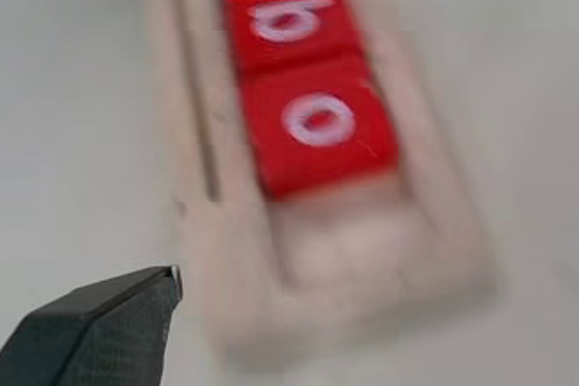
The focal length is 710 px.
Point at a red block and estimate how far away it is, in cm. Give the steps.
Position in the image: (320, 131)
Edge pixels: (250, 142), (383, 105)
Size in the image = √((383 - 250)² + (142 - 105)²) = 138 px
Real size ≈ 3.1 cm
Depth = focal length · real size / size in the image = 710 · 3.1 / 138 = 15.9 cm
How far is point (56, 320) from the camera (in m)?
0.07
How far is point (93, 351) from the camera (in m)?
0.07
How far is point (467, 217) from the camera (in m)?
0.15
